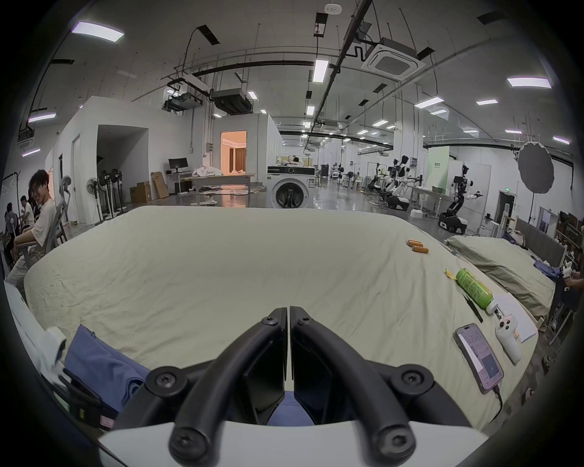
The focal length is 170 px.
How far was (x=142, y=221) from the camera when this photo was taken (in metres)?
0.741

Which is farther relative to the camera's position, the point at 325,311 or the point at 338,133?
the point at 338,133

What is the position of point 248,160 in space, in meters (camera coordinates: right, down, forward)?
(-1.761, -2.992, 6.487)

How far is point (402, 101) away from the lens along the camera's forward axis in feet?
15.190

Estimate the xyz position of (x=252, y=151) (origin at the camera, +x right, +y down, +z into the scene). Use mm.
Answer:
(-1622, -3308, 6351)

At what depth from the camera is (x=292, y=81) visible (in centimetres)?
590.6

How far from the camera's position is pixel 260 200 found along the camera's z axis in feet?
14.424

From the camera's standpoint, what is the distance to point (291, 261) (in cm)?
48.4

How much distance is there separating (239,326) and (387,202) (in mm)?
5022

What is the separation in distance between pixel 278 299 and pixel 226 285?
129 millimetres

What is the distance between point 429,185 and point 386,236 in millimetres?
5290

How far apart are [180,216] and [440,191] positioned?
5522mm

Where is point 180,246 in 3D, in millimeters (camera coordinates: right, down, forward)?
(-391, 44, 526)

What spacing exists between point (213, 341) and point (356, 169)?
8448 mm

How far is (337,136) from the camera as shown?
7.093m

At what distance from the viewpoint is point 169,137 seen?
176.56 inches

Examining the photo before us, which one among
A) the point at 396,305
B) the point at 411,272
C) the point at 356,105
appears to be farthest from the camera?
the point at 356,105

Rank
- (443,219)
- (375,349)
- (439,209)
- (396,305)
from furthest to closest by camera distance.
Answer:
1. (439,209)
2. (443,219)
3. (396,305)
4. (375,349)

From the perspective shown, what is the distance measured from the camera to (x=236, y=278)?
39.9 cm

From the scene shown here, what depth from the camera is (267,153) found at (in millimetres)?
6436

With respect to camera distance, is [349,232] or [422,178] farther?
[422,178]

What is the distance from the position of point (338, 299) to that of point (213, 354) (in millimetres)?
267

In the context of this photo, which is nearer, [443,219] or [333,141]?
[443,219]
